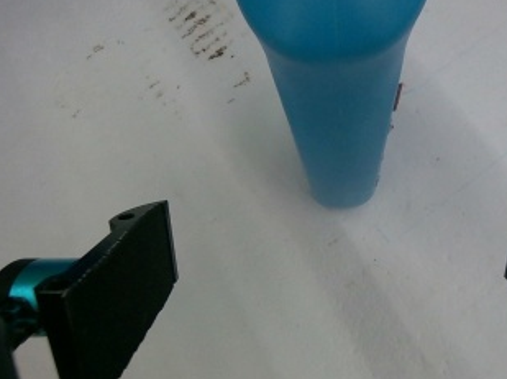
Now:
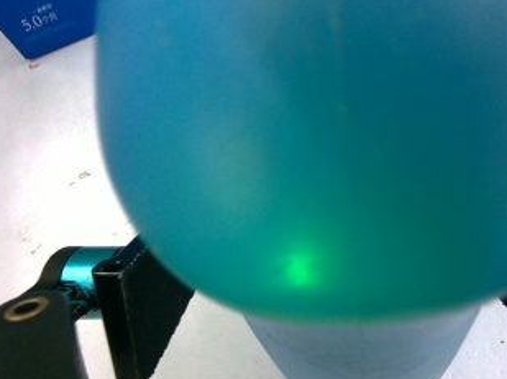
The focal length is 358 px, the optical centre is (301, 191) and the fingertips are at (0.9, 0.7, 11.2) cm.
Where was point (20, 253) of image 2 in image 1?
[63, 117]
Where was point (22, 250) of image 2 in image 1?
[63, 115]
